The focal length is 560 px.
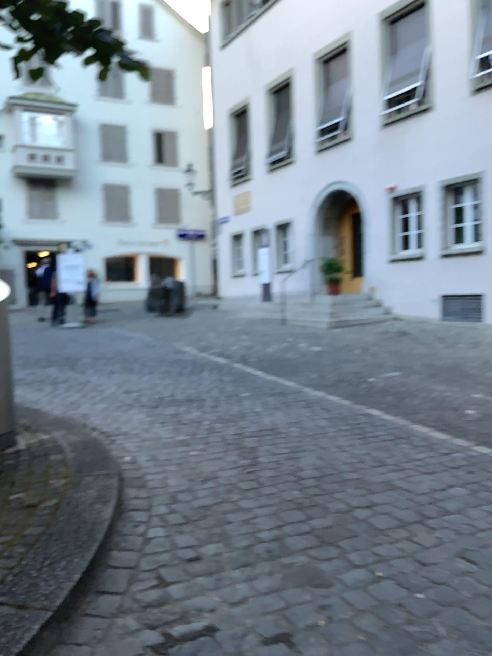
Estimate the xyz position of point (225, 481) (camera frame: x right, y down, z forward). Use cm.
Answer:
(-12, 99, 344)

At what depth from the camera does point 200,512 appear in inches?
117

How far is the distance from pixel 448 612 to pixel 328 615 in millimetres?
481

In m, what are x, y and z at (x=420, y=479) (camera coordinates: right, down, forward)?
(1.14, 1.03, 3.64)

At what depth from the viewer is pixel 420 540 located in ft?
9.00

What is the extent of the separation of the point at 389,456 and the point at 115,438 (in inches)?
79.6

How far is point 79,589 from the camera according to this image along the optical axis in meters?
2.13

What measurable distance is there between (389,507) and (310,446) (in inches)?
46.4

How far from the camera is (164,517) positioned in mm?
2859

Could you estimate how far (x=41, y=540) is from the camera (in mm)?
2377

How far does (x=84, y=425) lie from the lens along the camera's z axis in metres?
4.28

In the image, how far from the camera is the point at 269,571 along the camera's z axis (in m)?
2.40

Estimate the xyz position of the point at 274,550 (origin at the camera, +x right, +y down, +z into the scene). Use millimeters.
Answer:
(136, 1068, 2586)

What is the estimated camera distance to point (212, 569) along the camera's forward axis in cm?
240

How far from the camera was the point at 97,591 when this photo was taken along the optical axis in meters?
2.15
